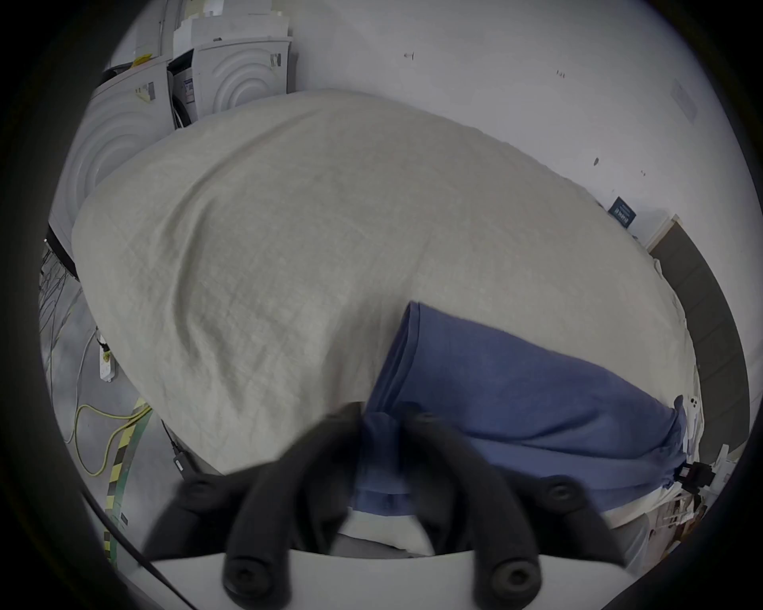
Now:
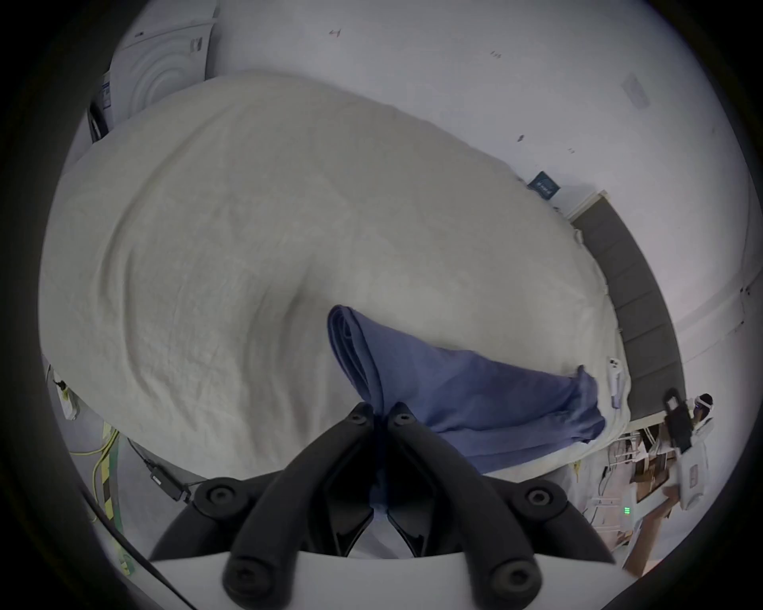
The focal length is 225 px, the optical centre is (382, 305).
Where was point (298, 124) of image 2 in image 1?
[394, 127]
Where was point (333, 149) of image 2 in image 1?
[433, 149]
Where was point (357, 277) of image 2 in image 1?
[479, 259]
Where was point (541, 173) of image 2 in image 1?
[618, 199]
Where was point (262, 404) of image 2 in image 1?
[353, 392]
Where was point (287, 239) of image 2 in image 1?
[400, 210]
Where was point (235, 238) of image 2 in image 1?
[340, 200]
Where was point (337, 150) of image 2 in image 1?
[438, 150]
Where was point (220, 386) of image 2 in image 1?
[295, 356]
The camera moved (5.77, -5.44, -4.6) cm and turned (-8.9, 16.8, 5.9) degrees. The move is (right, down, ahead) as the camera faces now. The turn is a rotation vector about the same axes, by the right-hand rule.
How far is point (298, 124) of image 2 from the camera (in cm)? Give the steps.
In image 1: (394, 127)
Lens distortion: too large to triangulate
Estimated depth ≈ 36.7 cm
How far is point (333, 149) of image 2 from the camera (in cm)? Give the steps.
In image 1: (433, 149)
Lens distortion: too large to triangulate
Estimated depth ≈ 36.1 cm
